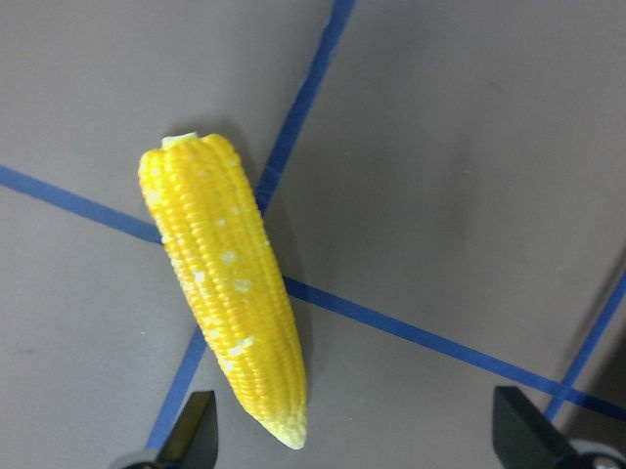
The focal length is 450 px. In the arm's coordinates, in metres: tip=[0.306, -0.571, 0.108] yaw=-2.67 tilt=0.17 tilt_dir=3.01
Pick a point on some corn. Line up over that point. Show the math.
Corn: pixel (197, 191)
Where the gripper would land: (310, 293)
Gap right in the image ≈ -0.054 m
Gap up in the image ≈ 0.069 m
Image right, in the arm's axes = (cos(yaw), sin(yaw)) = (cos(-2.67), sin(-2.67)) = (-0.891, -0.454)
Image up, in the arm's axes = (-sin(yaw), cos(yaw)) = (0.454, -0.891)
Move = gap right × image right + gap up × image up = -0.054 × (-0.891, -0.454) + 0.069 × (0.454, -0.891) = (0.079, -0.037) m
Goal = tip + move = (0.306, -0.571) + (0.079, -0.037) = (0.385, -0.608) m
Distance to move = √(0.079² + (-0.037)²) = 0.087 m
Already lined up (within 0.02 m)? 0.087 ≥ 0.02, so no
